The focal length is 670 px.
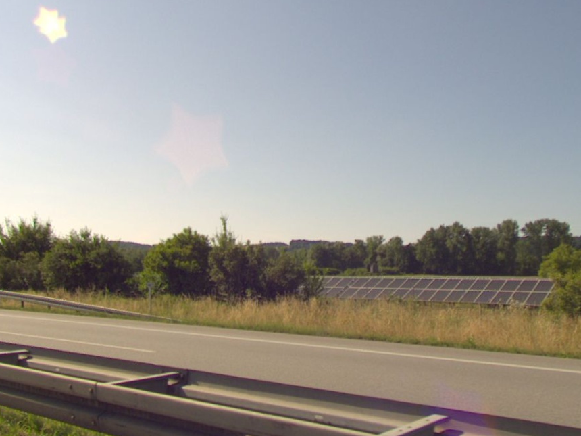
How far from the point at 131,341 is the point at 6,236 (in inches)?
1548

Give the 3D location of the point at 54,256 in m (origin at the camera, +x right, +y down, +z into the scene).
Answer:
(-14.74, 2.33, 40.88)

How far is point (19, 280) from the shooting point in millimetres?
44562

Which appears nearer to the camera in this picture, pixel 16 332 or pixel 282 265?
pixel 16 332

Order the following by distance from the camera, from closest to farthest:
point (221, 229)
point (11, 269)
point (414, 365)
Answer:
point (414, 365)
point (221, 229)
point (11, 269)

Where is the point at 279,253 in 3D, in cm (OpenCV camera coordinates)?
(-61, 168, 3324)

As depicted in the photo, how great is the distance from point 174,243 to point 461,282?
20731 mm

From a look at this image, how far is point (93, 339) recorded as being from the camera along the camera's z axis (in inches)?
592

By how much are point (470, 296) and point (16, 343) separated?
91.5 feet

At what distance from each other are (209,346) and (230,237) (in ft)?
75.3

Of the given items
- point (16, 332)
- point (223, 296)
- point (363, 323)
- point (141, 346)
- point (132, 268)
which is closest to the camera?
point (141, 346)

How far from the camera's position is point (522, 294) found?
42.4 meters

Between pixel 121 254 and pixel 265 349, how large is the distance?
2779 centimetres

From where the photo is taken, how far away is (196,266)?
35.0m

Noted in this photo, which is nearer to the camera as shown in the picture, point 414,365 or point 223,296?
point 414,365

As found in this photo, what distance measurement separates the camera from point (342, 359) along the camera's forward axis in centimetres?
1235

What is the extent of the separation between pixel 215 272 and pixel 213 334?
14.4 m

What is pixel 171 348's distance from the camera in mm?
13683

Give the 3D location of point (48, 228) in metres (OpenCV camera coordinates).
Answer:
(-18.62, 0.78, 50.58)

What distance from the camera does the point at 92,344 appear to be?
1380 cm

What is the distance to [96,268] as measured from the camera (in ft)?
127

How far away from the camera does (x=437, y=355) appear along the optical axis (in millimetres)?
13607

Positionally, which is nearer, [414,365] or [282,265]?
[414,365]
